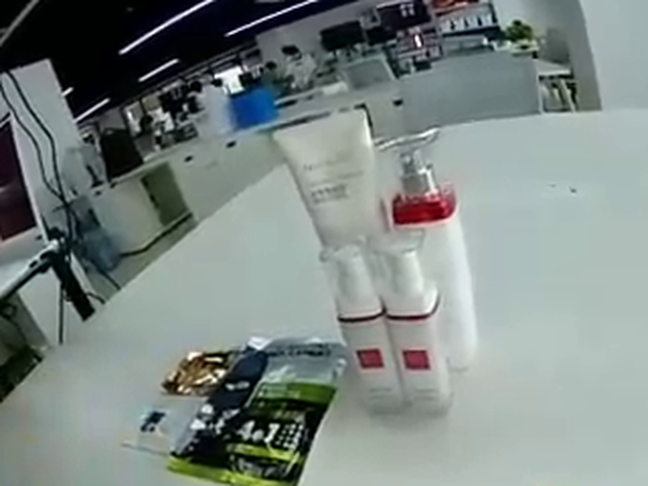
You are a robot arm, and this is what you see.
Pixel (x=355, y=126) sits 9.9 inches from the camera.
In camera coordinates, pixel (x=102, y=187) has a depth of 131.9 inches.
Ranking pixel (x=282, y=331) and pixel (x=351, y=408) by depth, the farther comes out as pixel (x=282, y=331).
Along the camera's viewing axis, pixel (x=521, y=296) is 13.4 inches out.
